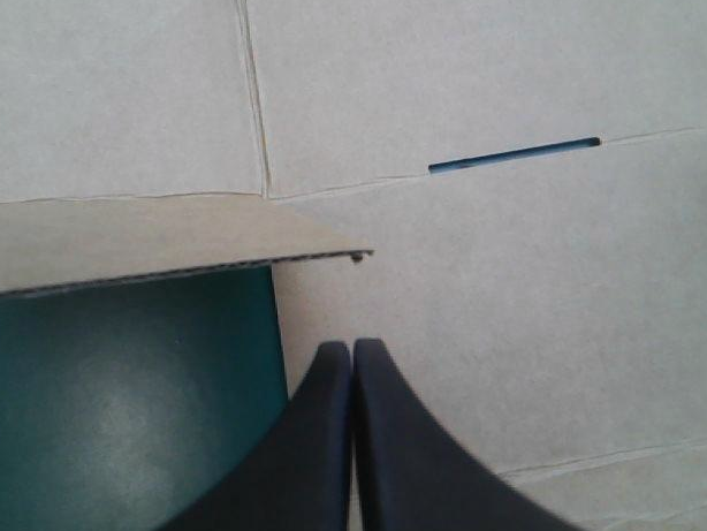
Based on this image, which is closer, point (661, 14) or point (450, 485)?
point (450, 485)

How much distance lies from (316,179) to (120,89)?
0.081 meters

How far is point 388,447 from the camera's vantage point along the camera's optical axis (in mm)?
79

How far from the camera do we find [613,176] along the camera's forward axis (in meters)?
0.200

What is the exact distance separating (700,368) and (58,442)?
216mm

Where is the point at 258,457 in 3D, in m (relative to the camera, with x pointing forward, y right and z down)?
(0.077, -0.013, 0.025)

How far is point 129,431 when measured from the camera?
0.196m

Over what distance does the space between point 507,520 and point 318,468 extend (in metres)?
0.024

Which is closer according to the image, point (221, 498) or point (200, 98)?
point (221, 498)

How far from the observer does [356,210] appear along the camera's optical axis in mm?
202

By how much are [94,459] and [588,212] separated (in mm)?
187

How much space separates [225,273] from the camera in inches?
7.95

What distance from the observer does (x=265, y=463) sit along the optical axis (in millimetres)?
75

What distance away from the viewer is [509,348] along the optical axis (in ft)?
0.647

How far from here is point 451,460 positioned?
0.076 m

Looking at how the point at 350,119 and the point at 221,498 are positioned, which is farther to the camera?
the point at 350,119

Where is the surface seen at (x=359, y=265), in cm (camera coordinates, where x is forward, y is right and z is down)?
(20.1, 0.2, 0.0)

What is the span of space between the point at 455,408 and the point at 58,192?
16.0 cm

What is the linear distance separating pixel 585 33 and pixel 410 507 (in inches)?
7.78

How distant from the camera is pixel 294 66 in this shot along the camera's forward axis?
0.208m

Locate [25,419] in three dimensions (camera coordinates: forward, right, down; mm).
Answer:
(197, -111, 52)
